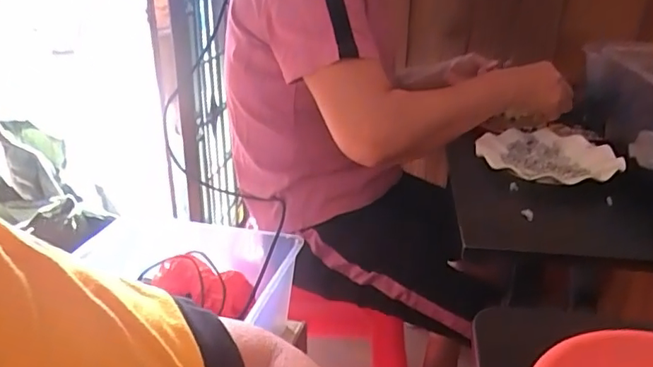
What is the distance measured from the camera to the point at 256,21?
741 millimetres

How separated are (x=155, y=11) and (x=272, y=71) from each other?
1.677ft

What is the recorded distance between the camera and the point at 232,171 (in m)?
1.713

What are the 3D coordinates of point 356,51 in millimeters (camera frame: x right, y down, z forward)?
(38, -169, 714)

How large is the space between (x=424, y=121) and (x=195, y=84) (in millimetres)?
803

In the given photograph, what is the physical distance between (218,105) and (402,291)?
884 mm

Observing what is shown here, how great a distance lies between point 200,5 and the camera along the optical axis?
52.72 inches

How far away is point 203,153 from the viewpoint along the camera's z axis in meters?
1.478

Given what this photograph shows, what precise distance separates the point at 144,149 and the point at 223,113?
24.6cm

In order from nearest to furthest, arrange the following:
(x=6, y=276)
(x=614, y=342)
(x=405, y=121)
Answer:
(x=6, y=276), (x=614, y=342), (x=405, y=121)

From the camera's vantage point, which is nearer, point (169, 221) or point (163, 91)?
point (163, 91)

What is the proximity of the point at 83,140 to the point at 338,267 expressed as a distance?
1.070 meters

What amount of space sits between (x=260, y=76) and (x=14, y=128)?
0.646m

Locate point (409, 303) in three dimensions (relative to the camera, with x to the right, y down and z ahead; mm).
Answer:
(135, 194, 908)

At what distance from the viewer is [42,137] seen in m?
1.166

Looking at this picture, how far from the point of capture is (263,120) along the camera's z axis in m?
0.861

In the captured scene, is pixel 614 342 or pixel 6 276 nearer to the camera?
pixel 6 276

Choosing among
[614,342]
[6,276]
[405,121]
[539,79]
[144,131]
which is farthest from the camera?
[144,131]

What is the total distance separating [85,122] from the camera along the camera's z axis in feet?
5.313

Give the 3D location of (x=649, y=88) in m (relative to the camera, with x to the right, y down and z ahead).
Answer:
(0.435, -0.128, 0.756)

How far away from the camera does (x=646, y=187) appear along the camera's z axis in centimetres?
67.7

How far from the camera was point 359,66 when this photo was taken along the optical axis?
699 mm
